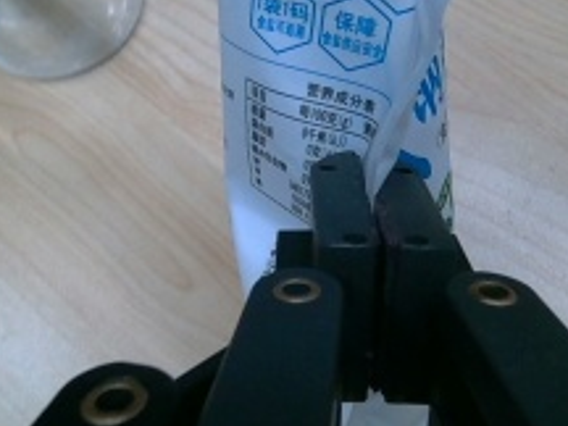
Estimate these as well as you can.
which one closer to camera, the spot at pixel (24, 98) or the spot at pixel (316, 117)? Answer in a sentence.
Comparing the spot at pixel (24, 98) with the spot at pixel (316, 117), the nearer to the camera is the spot at pixel (316, 117).
The pouch at (322, 24) is how far from the camera? Answer in a sentence.
Seen from the camera, the pouch at (322, 24) lies at a depth of 10.4 cm.
Which lies at the greater depth: the spot at pixel (308, 19) or the spot at pixel (40, 40)? Answer in a sentence.
Comparing the spot at pixel (40, 40) and the spot at pixel (308, 19), the more distant object is the spot at pixel (40, 40).
Tell me if the spot at pixel (464, 159) is nearer to the camera than 10 cm. Yes or no?
no
Range to the spot at pixel (519, 353)? Answer in a sentence.
From where the picture was taken, the spot at pixel (519, 353) is about 6.1 cm away.
what is distance of the spot at pixel (117, 266) to the camera
Answer in a sentence.
The range from the camera to the spot at pixel (117, 266) is 22.4 cm.
Distance from the pouch at (322, 24) to the spot at pixel (519, 353)? Answer in a sentence.
Between the spot at pixel (519, 353) and the pouch at (322, 24), the distance is 6.9 cm.
how far apart the spot at pixel (24, 98) and the spot at pixel (40, 40)
Answer in a sentence.
distance from the spot at pixel (24, 98) to the spot at pixel (40, 40) is roughly 3.6 cm
